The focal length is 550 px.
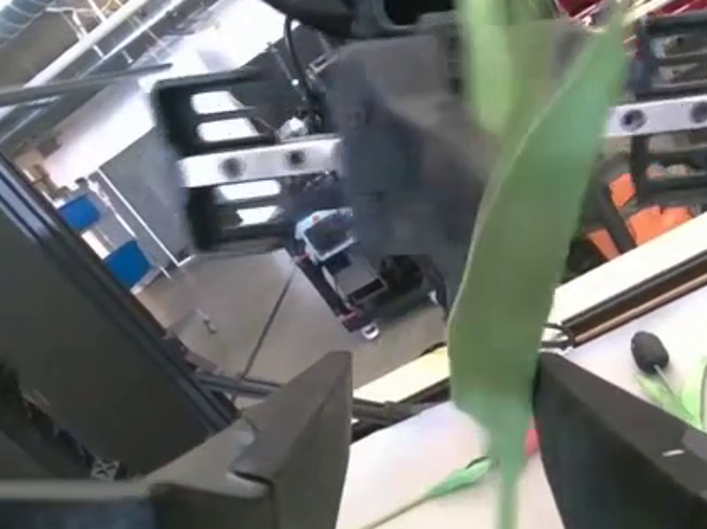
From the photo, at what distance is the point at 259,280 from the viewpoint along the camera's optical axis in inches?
186.27

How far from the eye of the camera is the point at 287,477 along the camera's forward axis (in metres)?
0.061

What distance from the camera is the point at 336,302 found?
2961 millimetres

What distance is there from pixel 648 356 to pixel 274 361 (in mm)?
2938

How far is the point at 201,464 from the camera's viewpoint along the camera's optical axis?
6.2 cm

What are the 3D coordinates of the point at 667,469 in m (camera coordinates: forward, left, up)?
(0.059, -0.036, -0.024)

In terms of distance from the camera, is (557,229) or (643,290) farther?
(643,290)

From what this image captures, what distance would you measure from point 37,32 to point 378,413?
4679 millimetres

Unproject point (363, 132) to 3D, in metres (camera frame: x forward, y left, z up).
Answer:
(0.147, -0.003, 0.035)

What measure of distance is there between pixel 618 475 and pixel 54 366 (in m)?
2.805

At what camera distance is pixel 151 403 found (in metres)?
2.843

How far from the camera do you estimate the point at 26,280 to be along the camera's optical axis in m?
2.591

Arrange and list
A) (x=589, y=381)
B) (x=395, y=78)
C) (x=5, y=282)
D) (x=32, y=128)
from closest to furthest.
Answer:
(x=589, y=381), (x=395, y=78), (x=5, y=282), (x=32, y=128)

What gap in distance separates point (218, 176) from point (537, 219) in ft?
0.371

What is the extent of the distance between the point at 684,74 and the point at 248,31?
4851 mm

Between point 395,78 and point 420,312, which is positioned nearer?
point 395,78

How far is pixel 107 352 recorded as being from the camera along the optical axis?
2765mm

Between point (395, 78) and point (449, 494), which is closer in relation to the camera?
point (395, 78)

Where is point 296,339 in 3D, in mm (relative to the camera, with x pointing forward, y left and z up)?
(3421, 349, -468)

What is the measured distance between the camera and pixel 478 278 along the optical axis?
0.309 ft

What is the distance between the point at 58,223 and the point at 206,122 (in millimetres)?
549

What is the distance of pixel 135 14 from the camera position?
14.325ft

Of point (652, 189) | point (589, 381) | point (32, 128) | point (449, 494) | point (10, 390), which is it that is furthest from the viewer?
point (32, 128)
